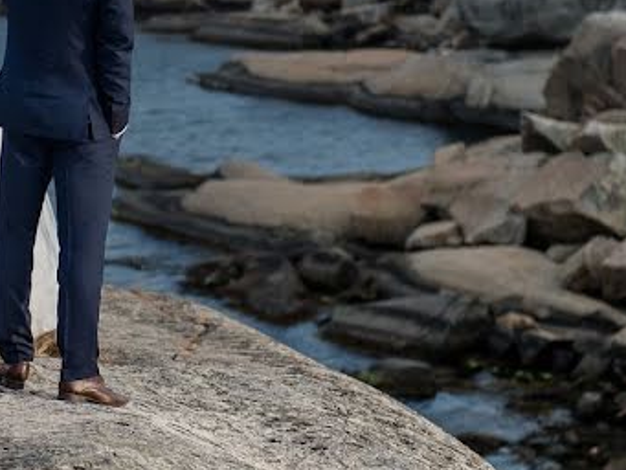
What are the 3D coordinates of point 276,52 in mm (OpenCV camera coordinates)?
(-860, -4345, 43406)

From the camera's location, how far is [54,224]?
31.6 ft

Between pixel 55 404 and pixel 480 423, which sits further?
pixel 480 423

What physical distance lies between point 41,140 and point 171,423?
54.0 inches

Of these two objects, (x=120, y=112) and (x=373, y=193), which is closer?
(x=120, y=112)

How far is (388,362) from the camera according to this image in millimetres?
21119

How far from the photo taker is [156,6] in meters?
48.8

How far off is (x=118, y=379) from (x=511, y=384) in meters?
11.9

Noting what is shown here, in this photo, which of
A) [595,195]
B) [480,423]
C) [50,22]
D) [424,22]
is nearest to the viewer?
[50,22]

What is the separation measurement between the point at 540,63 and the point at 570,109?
19.6ft

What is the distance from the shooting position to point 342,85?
125 feet

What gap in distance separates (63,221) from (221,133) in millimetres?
26446

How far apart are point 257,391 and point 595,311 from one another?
13.2 meters

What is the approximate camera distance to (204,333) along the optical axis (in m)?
10.7

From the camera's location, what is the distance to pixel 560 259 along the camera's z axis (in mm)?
23845

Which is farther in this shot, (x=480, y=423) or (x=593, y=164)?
(x=593, y=164)

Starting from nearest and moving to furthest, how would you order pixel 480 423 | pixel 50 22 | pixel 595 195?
pixel 50 22, pixel 480 423, pixel 595 195

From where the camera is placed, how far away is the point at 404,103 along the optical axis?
36.3 meters

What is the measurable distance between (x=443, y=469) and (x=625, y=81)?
21728 millimetres

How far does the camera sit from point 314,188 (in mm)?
28086

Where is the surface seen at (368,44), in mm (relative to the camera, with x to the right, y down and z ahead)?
(1292, -4442, 42814)

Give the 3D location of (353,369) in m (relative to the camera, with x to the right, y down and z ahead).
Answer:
(0.45, 1.52, 20.97)

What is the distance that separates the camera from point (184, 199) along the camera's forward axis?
28257 mm
